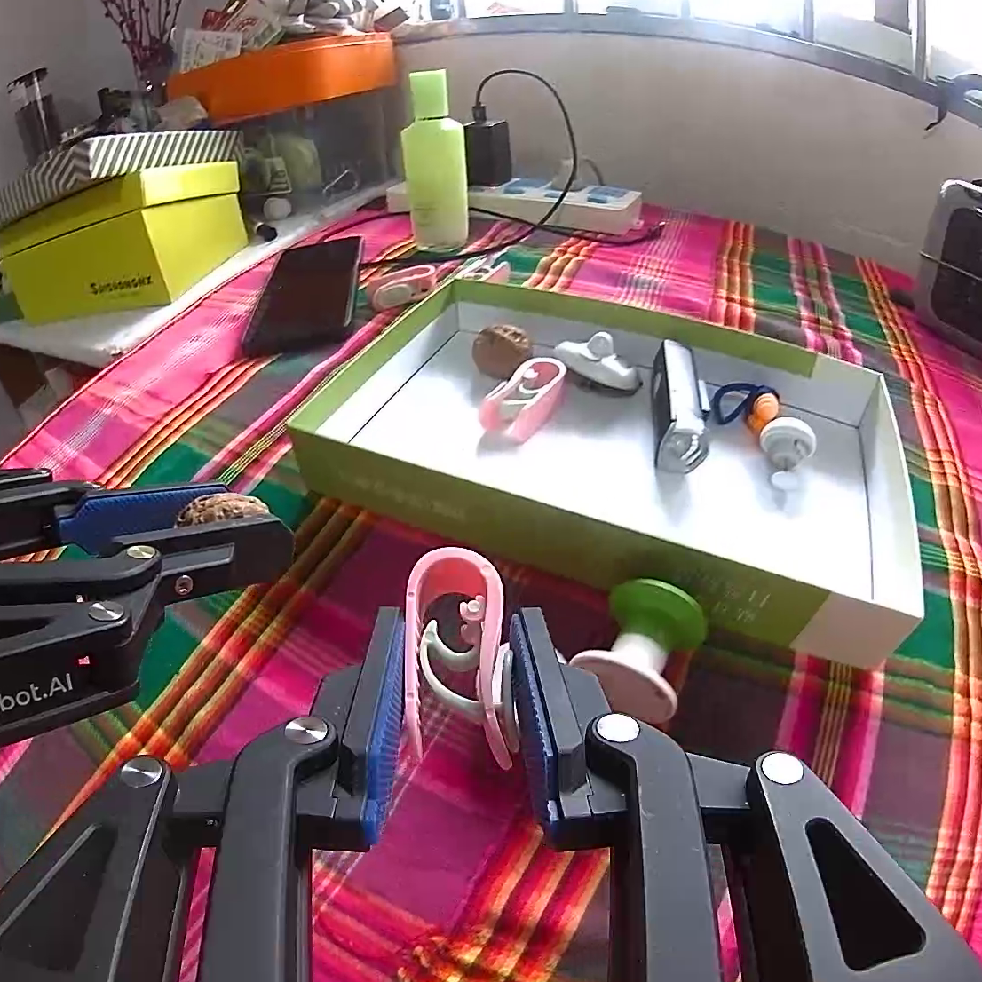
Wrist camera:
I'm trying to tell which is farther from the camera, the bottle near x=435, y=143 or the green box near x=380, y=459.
Farther: the bottle
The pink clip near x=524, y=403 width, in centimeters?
2.6 cm
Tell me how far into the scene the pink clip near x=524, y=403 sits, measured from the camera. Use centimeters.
Somewhere near 23.8 cm.
